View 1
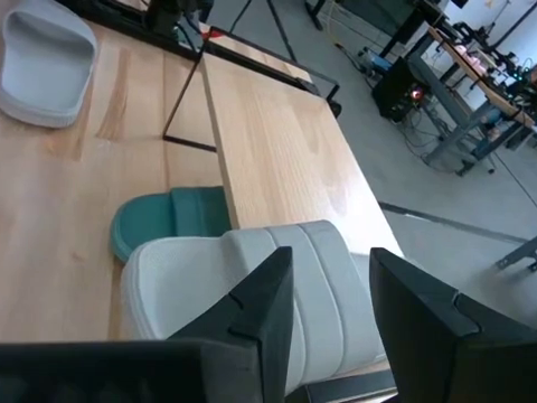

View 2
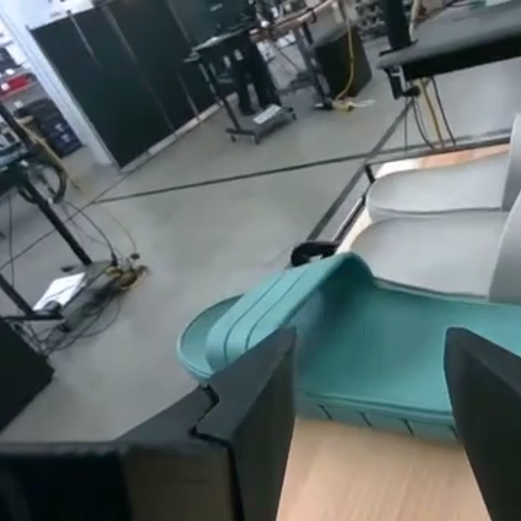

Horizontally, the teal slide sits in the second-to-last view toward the left.
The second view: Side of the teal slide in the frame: right.
